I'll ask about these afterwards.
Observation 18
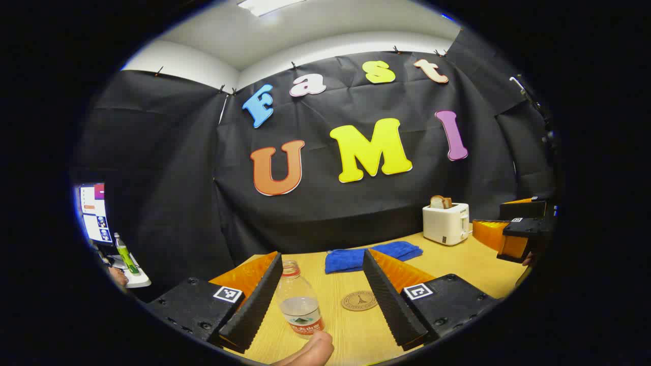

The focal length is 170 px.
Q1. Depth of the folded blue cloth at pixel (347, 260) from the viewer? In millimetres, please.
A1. 473 millimeters

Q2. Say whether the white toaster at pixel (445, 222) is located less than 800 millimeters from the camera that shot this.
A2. Yes

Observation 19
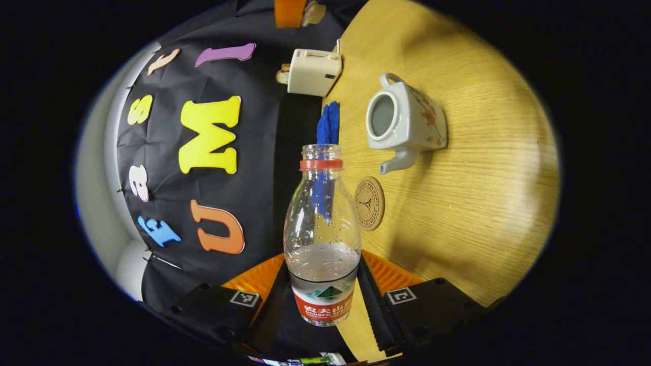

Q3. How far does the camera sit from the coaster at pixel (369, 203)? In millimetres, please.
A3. 219 millimeters

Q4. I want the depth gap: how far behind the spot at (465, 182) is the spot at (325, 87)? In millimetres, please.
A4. 337 millimeters

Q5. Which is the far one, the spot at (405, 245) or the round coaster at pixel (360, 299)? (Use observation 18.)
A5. The spot at (405, 245)

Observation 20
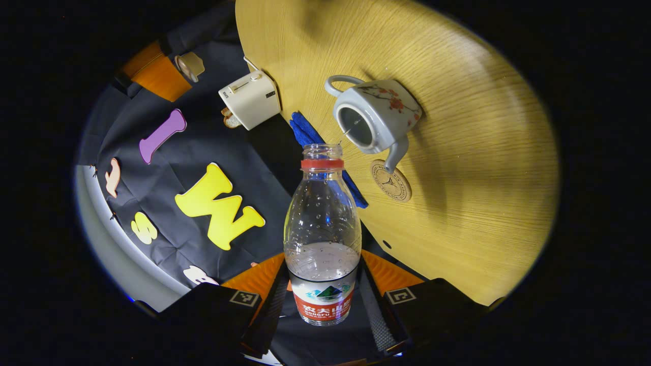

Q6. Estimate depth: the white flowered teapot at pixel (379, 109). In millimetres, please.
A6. 93 millimeters

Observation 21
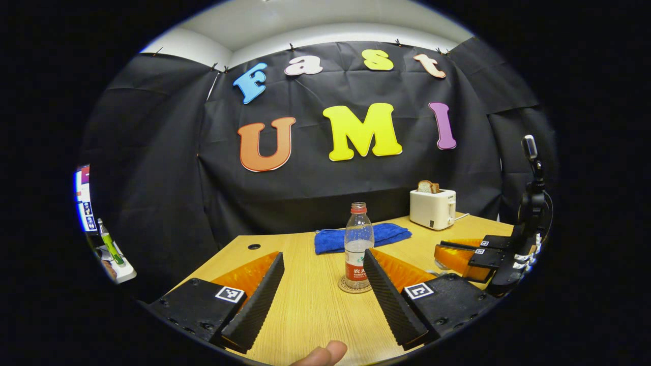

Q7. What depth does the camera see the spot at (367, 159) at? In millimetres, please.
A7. 658 millimeters

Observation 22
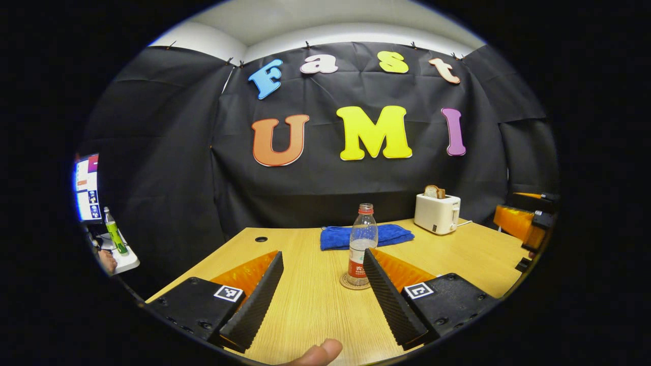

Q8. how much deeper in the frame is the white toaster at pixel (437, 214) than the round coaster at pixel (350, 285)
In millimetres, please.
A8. 228 millimeters

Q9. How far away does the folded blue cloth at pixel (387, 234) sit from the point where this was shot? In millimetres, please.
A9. 508 millimeters

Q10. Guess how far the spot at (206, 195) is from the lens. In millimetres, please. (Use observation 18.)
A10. 669 millimeters

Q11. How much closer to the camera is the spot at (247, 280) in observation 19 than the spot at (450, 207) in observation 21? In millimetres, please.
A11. 381 millimeters

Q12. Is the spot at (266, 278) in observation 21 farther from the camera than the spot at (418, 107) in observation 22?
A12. No

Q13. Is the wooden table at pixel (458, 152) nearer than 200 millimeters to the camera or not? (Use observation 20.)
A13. Yes

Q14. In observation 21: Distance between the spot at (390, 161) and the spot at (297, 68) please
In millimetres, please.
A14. 753 millimeters

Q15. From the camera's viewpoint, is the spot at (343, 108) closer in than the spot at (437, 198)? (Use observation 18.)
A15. No

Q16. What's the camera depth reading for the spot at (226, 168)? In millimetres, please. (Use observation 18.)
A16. 758 millimeters

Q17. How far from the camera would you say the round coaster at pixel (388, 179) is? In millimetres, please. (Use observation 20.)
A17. 244 millimeters

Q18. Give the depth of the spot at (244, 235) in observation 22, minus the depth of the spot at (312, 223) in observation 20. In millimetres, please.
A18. 498 millimeters

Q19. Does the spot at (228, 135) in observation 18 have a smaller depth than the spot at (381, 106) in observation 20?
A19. No

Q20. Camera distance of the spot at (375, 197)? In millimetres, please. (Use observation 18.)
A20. 642 millimeters

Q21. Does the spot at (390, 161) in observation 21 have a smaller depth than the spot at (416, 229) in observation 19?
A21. No

